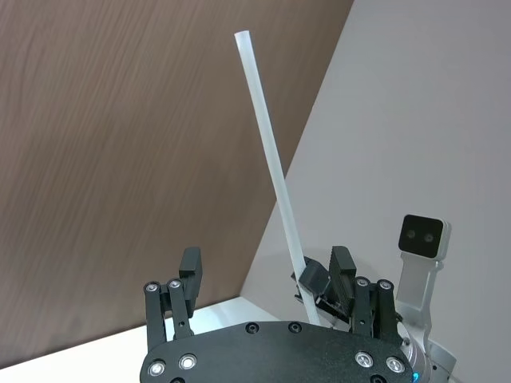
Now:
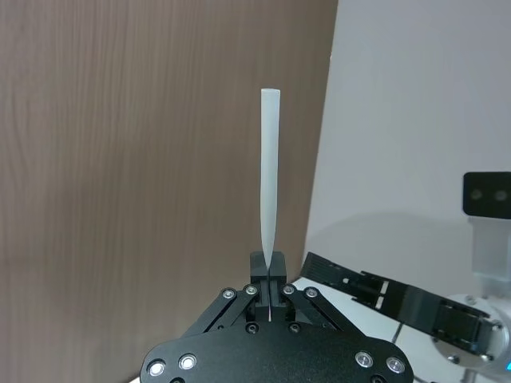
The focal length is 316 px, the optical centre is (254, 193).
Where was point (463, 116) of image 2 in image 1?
[413, 181]
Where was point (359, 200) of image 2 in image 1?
[311, 234]
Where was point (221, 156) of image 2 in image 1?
[199, 157]
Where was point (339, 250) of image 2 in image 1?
[282, 277]
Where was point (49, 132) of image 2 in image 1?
[53, 82]
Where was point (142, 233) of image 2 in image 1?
[107, 205]
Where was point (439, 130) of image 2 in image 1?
[392, 188]
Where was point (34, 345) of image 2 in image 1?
out of view
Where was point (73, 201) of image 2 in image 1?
[53, 154]
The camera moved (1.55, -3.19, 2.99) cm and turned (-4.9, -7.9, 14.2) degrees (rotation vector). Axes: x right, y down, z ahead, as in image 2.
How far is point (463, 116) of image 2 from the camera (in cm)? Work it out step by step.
Match in image 1: (413, 181)
Lens distortion: small
Corrected for the turn = (413, 181) rotated by (4.9, 7.9, -14.2) degrees = (462, 104)
Shift in y = 104 - 116 = -12 px
Pixels from centre = 104 - 193 = -89 px
Depth = (focal length * move down - pixels from centre * move ahead) / shift = (316 * (-3.19) - (-89) * 2.99) / (-12) = (-1008.04 - (-266.11)) / (-12) = -741.93 / (-12) = 61.8 cm
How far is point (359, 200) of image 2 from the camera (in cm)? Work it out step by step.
Match in image 1: (311, 234)
Lens distortion: small
Corrected for the turn = (311, 234) rotated by (4.9, 7.9, -14.2) degrees = (362, 187)
Shift in y = 187 - 200 = -13 px
Pixels from centre = 187 - 193 = -6 px
Depth = (focal length * move down - pixels from centre * move ahead) / shift = (316 * (-3.19) - (-6) * 2.99) / (-13) = (-1008.04 - (-17.94)) / (-13) = -990.1 / (-13) = 76.2 cm
